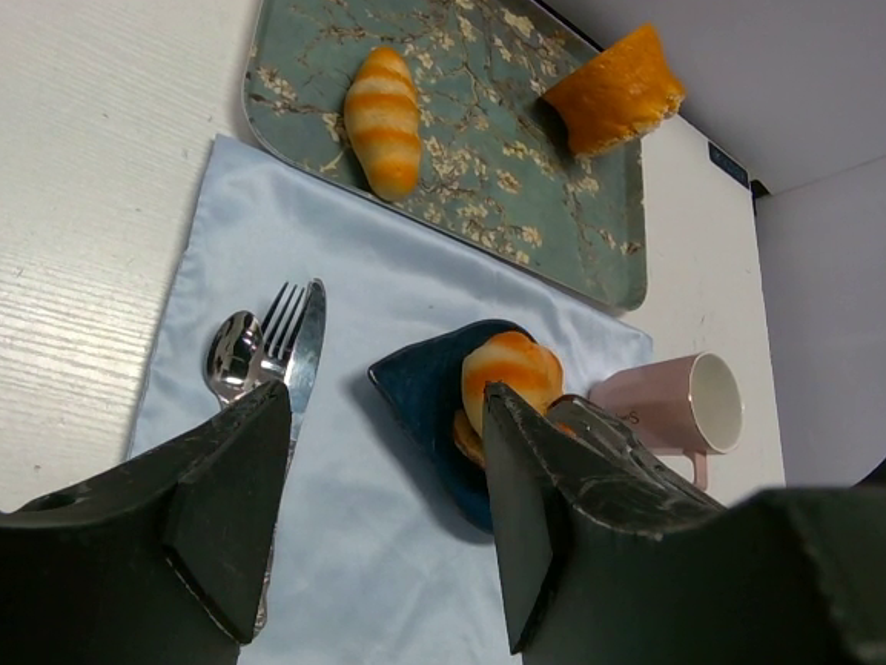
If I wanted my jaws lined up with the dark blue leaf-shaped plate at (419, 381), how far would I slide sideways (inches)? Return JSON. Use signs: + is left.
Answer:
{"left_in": -0.5}
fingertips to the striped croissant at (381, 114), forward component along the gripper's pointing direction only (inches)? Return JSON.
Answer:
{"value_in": 12.4}
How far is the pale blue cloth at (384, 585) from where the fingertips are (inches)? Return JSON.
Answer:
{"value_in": 11.6}
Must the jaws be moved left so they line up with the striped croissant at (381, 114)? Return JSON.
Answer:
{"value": true}
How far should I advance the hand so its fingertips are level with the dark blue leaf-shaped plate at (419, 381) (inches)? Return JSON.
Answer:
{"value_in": 6.0}
